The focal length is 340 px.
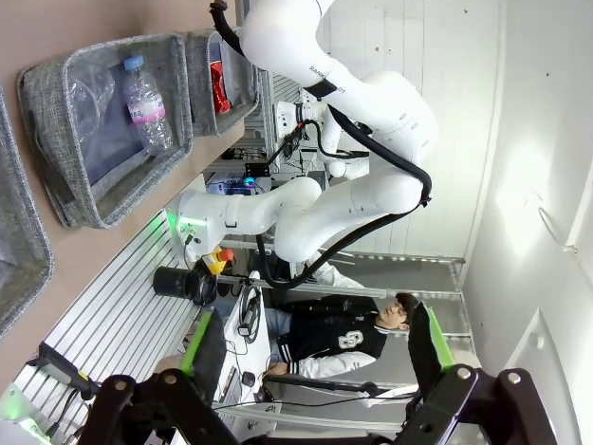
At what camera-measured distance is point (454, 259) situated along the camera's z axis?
3.873m

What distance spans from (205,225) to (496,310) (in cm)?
281.4

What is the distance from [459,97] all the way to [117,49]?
10.936 ft

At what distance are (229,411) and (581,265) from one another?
1956 mm

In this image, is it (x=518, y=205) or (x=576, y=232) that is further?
(x=518, y=205)

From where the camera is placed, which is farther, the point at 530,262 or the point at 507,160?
the point at 507,160

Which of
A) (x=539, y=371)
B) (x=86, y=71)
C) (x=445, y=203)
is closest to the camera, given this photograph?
(x=86, y=71)

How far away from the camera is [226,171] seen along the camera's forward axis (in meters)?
2.194

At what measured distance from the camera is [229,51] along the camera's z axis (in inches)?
32.45

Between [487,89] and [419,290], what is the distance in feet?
7.417

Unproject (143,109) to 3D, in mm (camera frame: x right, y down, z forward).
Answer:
(-238, -177, 481)

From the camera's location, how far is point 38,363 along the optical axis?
42.7 centimetres

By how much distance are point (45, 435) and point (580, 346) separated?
7.378 ft

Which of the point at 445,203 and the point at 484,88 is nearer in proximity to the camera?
the point at 484,88

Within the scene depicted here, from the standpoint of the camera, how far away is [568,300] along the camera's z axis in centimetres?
156.5

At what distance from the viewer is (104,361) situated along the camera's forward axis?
2.094 ft

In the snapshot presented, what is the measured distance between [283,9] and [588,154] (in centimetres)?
198.3

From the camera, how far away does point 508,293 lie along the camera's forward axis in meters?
2.500

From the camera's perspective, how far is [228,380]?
3.510 ft

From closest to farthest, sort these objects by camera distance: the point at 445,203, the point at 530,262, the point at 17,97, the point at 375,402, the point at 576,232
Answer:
the point at 17,97 → the point at 375,402 → the point at 576,232 → the point at 530,262 → the point at 445,203

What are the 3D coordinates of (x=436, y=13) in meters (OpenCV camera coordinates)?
(1.330, -1.996, 2.670)

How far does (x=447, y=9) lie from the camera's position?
261.7 centimetres

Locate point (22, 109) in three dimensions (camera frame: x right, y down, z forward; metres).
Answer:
(-0.315, -0.132, 0.290)
